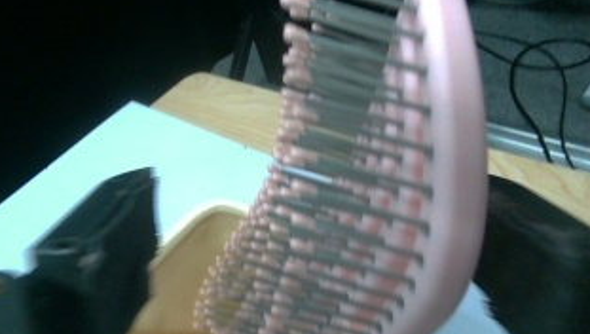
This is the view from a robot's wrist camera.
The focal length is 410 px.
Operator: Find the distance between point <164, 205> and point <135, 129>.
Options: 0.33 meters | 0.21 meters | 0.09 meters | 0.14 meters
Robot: 0.14 meters
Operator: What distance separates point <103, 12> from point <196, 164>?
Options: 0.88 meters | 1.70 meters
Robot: 0.88 meters
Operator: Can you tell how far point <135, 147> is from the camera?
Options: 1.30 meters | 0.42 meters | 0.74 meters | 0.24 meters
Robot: 0.42 meters
